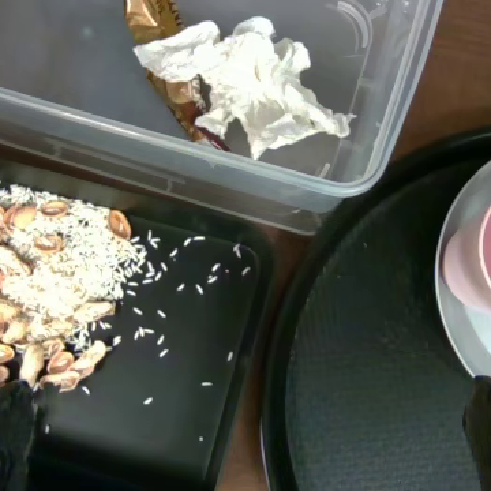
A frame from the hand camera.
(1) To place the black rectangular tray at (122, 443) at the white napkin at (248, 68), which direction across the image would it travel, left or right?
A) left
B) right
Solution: B
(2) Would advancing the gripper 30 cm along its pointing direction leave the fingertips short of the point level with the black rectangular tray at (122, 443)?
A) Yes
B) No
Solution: B
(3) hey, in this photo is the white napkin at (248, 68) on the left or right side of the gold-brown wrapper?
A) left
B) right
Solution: B
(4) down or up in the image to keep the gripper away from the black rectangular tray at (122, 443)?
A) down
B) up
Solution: B
